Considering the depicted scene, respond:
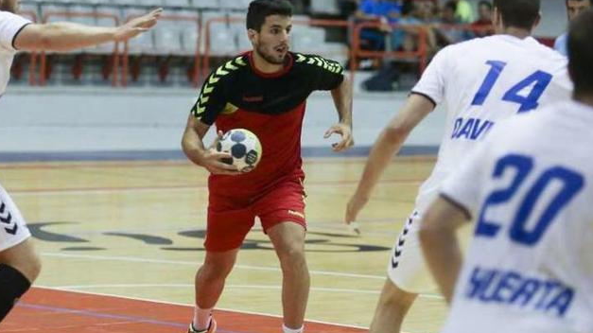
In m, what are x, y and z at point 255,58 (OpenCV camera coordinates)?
(-0.20, -0.54, 7.45)

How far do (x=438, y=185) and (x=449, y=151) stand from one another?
0.46ft

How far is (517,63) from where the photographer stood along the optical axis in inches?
224

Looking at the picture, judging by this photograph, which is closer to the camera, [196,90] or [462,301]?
[462,301]

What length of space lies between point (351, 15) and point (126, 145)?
22.0 ft

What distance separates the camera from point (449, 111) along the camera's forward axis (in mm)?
5836

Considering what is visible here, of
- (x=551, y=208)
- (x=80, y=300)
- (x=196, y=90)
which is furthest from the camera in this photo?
(x=196, y=90)

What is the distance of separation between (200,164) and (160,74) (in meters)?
19.3

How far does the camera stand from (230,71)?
24.2 feet

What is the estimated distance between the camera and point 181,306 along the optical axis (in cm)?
953

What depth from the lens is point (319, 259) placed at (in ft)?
39.3

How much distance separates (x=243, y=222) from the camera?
293 inches

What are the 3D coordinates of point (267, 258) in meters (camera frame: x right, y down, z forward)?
(-0.24, 0.74, 12.00)

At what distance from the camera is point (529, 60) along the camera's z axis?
5685 millimetres

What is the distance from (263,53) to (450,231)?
400 cm

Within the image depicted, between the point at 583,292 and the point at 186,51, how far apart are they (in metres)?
22.8

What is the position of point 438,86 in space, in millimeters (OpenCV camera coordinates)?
(537, -302, 5665)

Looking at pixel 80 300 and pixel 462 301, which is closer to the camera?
pixel 462 301

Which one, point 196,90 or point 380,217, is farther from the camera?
point 196,90

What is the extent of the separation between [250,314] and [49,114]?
1503cm

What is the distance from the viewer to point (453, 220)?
11.4ft

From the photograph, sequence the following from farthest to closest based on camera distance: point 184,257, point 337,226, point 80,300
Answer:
point 337,226, point 184,257, point 80,300

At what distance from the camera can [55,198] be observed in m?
15.8
